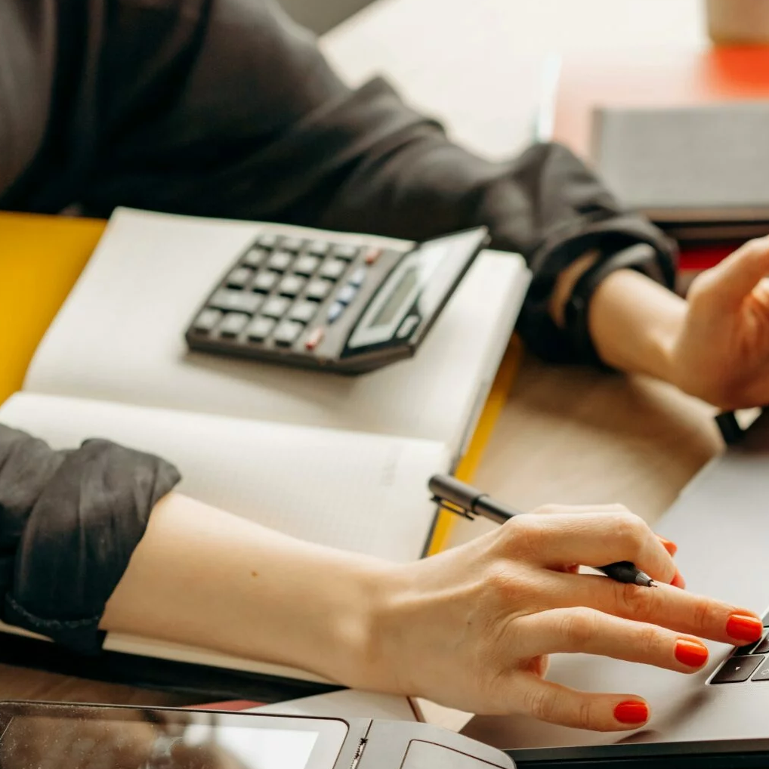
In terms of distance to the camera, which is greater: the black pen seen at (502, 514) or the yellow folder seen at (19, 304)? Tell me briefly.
the yellow folder

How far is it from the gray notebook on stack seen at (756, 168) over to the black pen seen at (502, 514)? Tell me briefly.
13.6 inches or so.

